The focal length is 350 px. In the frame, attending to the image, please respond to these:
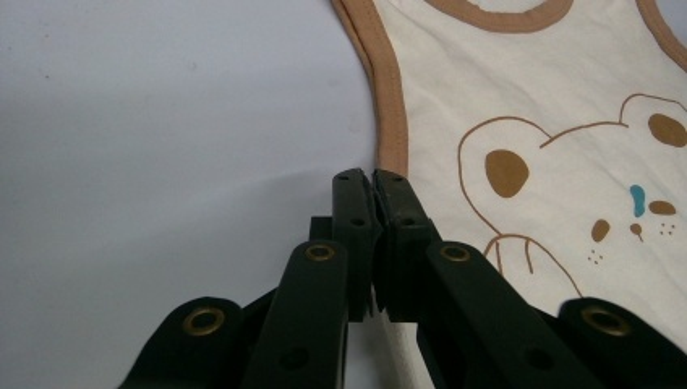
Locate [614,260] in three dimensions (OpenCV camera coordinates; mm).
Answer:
(119, 29, 152)

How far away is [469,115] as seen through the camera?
156 millimetres

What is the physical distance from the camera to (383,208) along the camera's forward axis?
0.09 m

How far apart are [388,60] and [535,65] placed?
0.09 metres

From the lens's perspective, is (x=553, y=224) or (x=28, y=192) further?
(x=553, y=224)

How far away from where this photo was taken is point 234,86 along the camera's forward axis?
130mm

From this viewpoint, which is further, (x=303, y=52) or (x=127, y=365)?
(x=303, y=52)

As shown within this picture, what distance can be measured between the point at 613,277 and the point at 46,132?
21.8 centimetres

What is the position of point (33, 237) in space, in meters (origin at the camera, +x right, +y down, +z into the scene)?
(-0.087, 0.012, 0.098)

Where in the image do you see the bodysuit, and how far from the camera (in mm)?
(525, 98), 169 mm

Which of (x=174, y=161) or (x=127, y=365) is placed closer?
(x=127, y=365)

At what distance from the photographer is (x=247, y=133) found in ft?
0.41

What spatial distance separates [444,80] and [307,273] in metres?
0.12

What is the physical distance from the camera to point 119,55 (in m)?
0.12

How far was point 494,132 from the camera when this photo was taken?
0.16 metres

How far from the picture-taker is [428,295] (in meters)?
0.07

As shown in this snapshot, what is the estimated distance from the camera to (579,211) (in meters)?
0.15

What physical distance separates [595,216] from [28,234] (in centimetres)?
21.0
